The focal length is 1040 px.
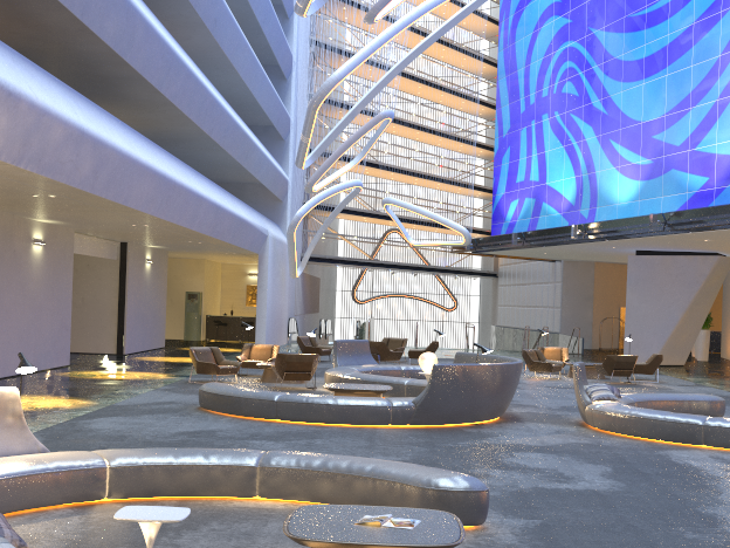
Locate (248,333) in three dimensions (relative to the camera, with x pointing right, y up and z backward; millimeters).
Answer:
(-4803, -2442, -42661)

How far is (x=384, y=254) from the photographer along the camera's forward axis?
54.9 meters

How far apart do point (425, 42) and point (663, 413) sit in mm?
19942

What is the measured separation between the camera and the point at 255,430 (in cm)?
1460

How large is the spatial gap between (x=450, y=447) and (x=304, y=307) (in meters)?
38.6

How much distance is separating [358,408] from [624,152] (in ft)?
74.0

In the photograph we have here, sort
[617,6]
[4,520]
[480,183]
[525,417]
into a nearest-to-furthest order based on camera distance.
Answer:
[4,520] → [525,417] → [617,6] → [480,183]

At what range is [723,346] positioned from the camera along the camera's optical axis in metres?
46.0

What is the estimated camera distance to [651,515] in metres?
9.53

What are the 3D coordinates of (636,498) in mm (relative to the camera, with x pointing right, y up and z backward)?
(2734, -2254, -10397)

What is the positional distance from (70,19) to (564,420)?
1118 centimetres

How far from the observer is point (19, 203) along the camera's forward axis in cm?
1895

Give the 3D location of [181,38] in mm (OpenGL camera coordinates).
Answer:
(-5214, 6704, -29667)

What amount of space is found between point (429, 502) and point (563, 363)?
1983cm

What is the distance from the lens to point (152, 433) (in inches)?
544

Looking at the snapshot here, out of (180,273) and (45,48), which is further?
(180,273)

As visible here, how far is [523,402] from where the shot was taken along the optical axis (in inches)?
811

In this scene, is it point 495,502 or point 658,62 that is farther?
point 658,62

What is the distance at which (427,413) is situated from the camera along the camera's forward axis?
51.2 ft

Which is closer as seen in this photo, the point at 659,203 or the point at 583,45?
the point at 659,203

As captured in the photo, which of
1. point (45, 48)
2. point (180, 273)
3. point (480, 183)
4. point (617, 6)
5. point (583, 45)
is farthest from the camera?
point (480, 183)

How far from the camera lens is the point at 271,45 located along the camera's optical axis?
3844cm

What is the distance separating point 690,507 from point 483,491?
8.56 ft
